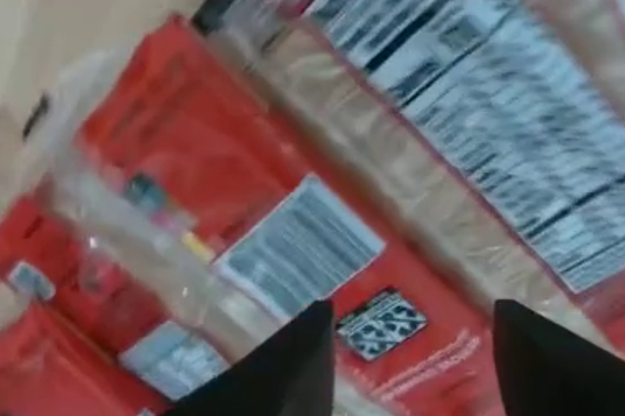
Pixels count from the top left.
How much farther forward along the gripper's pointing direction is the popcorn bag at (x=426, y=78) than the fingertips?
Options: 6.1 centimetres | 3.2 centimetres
3.2 centimetres
